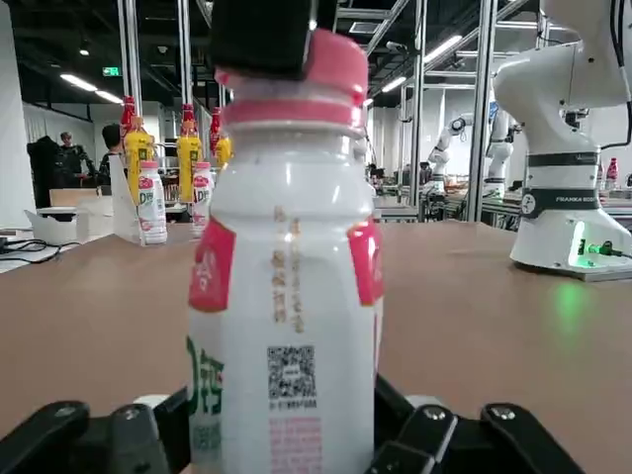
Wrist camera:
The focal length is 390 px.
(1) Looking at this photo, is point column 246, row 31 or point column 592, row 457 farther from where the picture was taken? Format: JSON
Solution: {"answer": "point column 592, row 457"}
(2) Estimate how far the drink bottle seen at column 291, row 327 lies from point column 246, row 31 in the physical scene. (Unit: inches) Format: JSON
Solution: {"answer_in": 2.8}
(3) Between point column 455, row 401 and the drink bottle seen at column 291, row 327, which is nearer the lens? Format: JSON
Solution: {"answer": "drink bottle seen at column 291, row 327"}
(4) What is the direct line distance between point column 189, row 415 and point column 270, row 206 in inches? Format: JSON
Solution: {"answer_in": 2.3}
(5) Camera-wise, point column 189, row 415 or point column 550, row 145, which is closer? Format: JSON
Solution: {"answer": "point column 189, row 415"}
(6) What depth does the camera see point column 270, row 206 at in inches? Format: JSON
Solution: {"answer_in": 3.8}
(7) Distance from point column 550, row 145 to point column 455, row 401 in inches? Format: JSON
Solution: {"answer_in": 21.5}
